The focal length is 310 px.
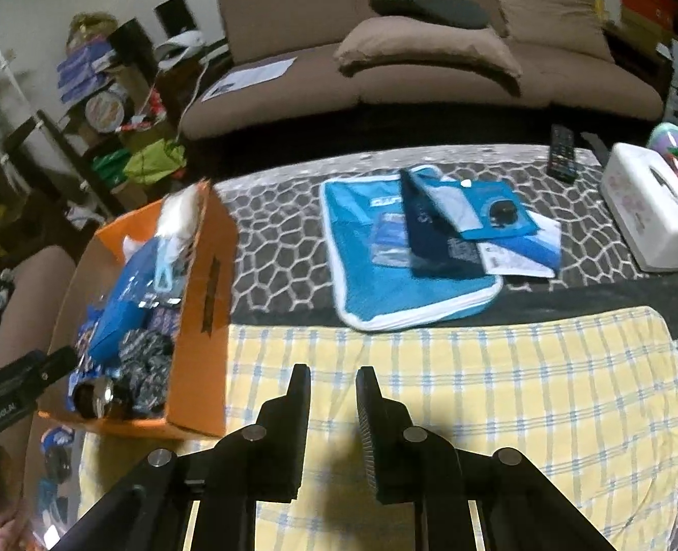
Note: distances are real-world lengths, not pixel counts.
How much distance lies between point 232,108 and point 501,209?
863 mm

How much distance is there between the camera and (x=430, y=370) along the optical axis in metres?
0.27

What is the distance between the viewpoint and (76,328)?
1.059ft

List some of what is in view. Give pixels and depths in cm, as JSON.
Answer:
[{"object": "yellow checked cloth", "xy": [516, 387], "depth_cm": 23.9}]

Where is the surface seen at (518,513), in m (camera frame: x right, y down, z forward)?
(0.036, 0.046, 0.041)

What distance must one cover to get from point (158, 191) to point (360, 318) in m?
1.29

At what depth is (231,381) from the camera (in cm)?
30.2

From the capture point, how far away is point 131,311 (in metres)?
0.26

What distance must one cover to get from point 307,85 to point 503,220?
753mm

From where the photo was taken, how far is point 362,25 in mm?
786

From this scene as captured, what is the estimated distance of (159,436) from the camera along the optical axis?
249 mm

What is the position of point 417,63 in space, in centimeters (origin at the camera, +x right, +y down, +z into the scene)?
(22.1, -59.5, 71.4)

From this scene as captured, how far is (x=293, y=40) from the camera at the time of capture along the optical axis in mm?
1083

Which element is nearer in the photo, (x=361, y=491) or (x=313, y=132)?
(x=361, y=491)

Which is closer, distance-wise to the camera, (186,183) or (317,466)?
(317,466)

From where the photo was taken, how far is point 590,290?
272mm

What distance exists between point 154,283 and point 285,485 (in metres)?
0.28

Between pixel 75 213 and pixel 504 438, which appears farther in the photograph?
pixel 75 213
